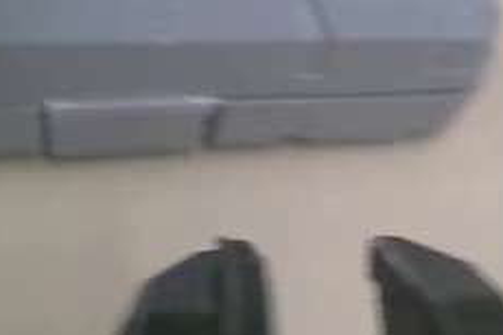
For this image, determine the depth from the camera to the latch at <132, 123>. About 18.8 cm from the camera.
